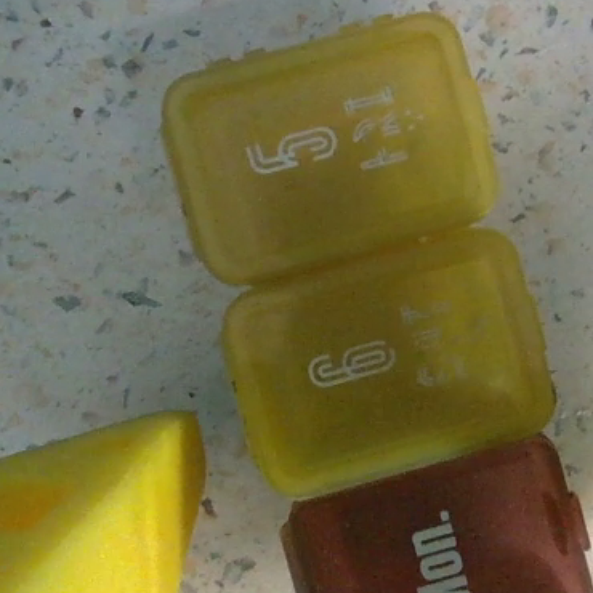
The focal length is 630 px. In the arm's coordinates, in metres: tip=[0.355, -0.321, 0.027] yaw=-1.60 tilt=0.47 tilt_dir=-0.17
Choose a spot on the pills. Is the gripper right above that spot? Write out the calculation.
Pills: pixel (375, 366)
Spot straight below the gripper: (399, 448)
Offset right in the picture ≈ -0.003 m
Offset up in the picture ≈ 0.015 m
Picture right, in the arm's axes = (cos(yaw), sin(yaw)) = (cos(-1.60), sin(-1.60)) = (-0.029, -1.000)
Picture up, in the arm's axes = (-sin(yaw), cos(yaw)) = (1.000, -0.029)
Move = offset right * picture right + offset up * picture up = -0.003 * (-0.029, -1.000) + 0.015 * (1.000, -0.029) = (0.015, 0.003) m
Goal = tip + move = (0.355, -0.321) + (0.015, 0.003) = (0.370, -0.318) m
Distance to move = sqrt(0.015^2 + 0.003^2) = 0.015 m
Lined up (within 0.02 m)? 0.015 < 0.02, so yes
